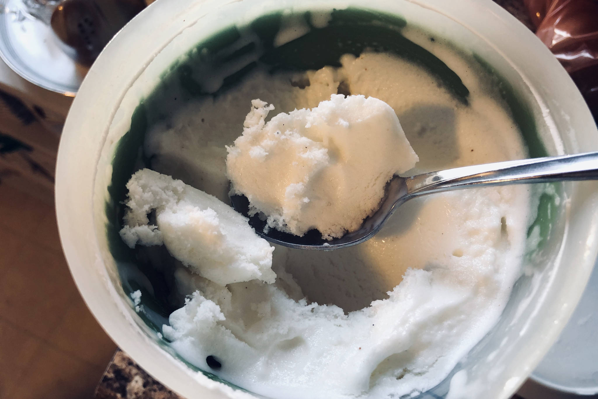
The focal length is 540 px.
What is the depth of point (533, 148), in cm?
16.9
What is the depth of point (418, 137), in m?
0.19
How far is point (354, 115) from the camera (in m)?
0.17
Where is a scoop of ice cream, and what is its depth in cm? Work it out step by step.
Pixel: (318, 162)
Edges: (232, 181), (409, 145)
Apparent span = sqrt((409 - 232)^2 + (181 - 145)^2) = 181 px
Actual span: about 5.7 cm
Distance = focal length * actual span / apparent span = 540 * 5.7 / 181 = 17.0 cm
